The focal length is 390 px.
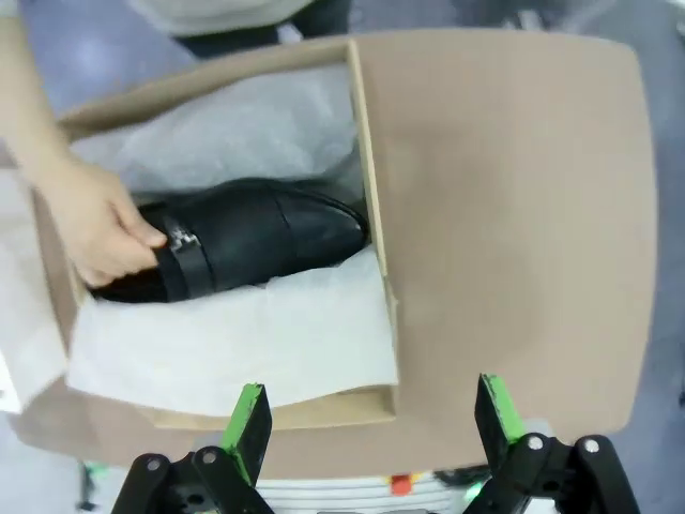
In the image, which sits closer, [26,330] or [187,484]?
[187,484]

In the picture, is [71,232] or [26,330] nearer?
[71,232]

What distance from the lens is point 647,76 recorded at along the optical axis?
44.57 inches

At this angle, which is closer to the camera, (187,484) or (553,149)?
(187,484)

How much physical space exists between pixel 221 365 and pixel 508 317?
35.4 cm

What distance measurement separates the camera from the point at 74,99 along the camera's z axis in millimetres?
1335

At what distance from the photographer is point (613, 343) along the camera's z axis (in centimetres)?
46.7

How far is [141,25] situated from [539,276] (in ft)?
5.63

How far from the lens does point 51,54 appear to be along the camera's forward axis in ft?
4.23

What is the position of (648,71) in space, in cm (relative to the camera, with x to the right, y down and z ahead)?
(131.4, -83.6, 112.6)

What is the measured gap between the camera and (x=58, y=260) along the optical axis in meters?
0.47

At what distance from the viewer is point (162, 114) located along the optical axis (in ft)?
1.26

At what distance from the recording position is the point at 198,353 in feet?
1.27

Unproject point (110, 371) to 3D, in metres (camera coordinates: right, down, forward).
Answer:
(-0.254, 0.115, 0.362)

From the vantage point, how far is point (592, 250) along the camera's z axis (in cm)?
44.1

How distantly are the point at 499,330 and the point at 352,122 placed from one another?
1.034 ft

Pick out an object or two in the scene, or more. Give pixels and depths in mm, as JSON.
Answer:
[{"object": "black shoe", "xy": [267, 230], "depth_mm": 326}]

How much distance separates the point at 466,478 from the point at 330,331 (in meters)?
0.47
